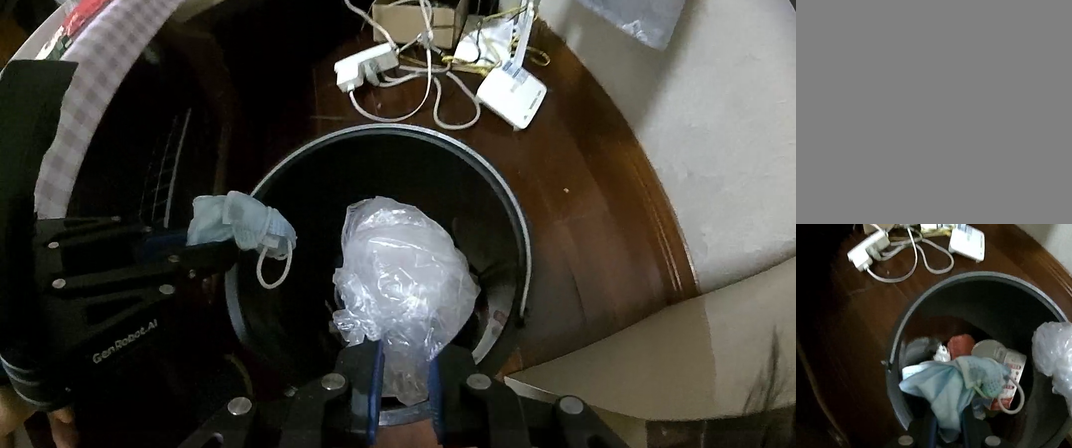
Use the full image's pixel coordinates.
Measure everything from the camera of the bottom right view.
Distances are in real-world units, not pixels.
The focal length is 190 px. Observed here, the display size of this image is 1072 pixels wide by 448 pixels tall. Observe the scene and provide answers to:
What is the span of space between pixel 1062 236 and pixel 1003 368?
0.56 m

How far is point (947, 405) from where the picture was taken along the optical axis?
9.9 cm

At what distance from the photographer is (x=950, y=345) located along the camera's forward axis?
375mm

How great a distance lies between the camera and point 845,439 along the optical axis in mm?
292

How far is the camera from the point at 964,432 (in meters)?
0.08

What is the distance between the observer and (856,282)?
0.52 m

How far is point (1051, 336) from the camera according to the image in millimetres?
119

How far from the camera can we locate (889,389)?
17.9 cm

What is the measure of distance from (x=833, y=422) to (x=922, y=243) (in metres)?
0.57

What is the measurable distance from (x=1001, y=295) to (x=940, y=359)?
176 mm

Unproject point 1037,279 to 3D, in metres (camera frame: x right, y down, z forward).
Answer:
(0.342, -0.199, 0.542)

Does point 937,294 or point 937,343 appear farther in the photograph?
point 937,343

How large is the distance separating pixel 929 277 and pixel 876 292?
15.5cm

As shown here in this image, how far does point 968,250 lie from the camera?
1.725 feet

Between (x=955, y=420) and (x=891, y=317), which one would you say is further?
(x=891, y=317)

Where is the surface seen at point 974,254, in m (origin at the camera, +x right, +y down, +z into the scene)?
(0.118, -0.255, 0.530)
